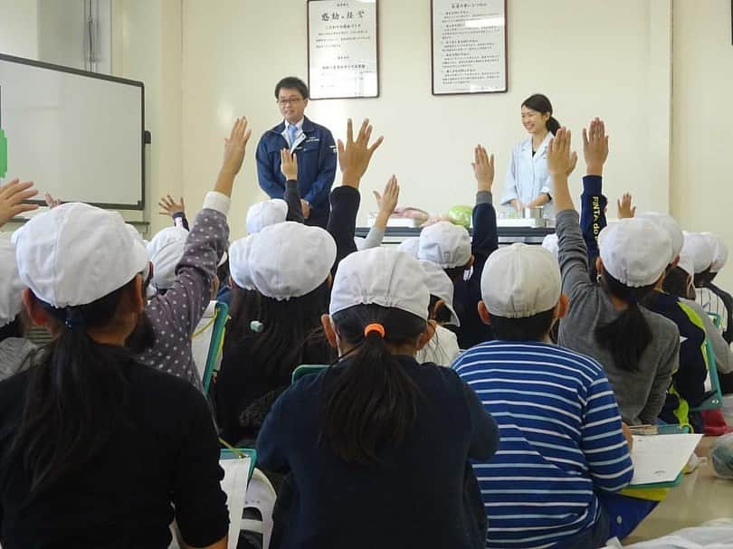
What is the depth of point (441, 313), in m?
2.387
